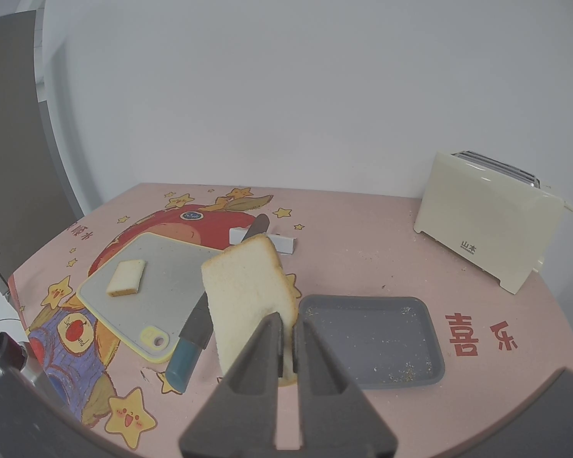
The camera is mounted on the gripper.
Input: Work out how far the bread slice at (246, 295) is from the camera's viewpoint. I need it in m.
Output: 0.096 metres, roughly.
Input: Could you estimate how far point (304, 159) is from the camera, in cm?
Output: Approximately 49.0 centimetres.
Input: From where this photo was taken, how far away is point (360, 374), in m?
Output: I'd say 0.167 metres.
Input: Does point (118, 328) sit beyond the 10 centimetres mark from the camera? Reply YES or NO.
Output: YES
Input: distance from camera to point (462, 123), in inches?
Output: I'd estimate 12.9 inches.
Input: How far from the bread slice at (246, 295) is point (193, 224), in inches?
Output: It comes to 14.8 inches.
